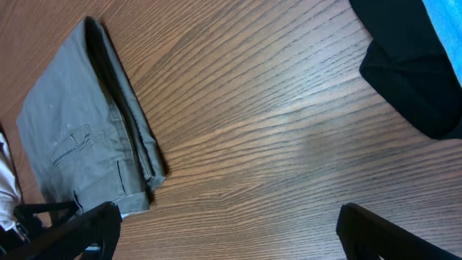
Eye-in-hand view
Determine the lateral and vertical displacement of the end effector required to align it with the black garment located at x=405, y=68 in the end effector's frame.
right 134 mm, up 39 mm
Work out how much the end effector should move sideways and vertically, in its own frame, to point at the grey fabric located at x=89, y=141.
left 210 mm, down 90 mm
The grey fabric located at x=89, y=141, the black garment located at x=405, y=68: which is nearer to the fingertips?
the black garment
